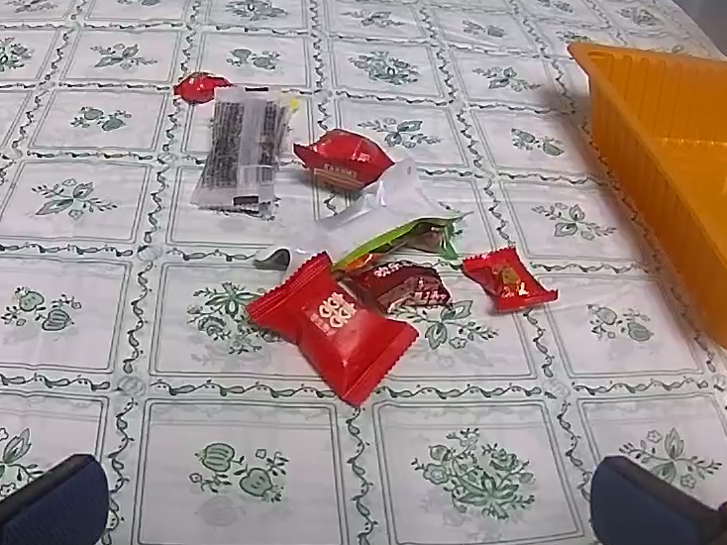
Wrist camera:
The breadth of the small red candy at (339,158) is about 3.9 centimeters.
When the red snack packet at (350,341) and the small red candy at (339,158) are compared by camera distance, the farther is the small red candy.
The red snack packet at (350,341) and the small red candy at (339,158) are 12.3 centimeters apart.
